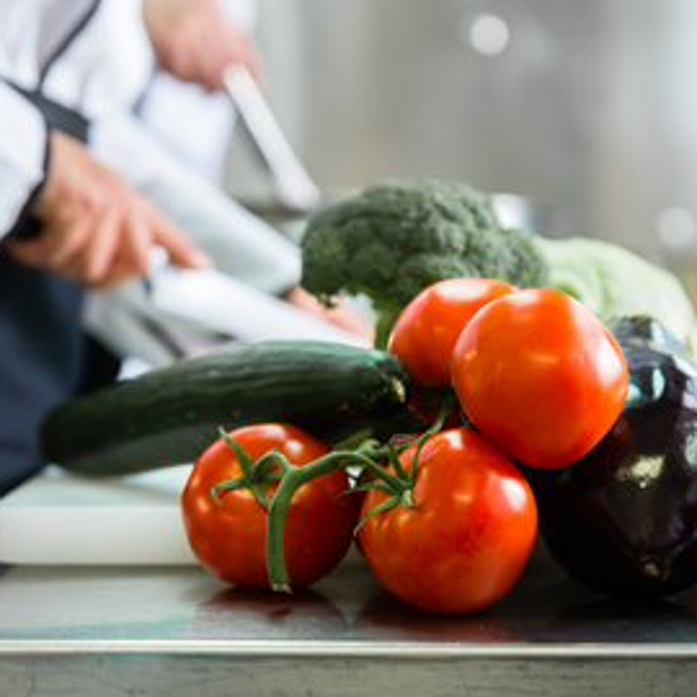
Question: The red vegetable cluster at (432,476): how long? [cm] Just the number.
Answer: 17.9

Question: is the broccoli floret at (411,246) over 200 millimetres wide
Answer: No

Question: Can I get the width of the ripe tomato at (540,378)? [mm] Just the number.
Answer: 66

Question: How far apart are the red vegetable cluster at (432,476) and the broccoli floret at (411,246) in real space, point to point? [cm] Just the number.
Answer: 22.1

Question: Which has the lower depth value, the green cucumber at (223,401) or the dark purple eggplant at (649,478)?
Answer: dark purple eggplant

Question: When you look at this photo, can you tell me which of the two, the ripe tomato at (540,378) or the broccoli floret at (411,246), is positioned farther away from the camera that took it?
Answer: broccoli floret

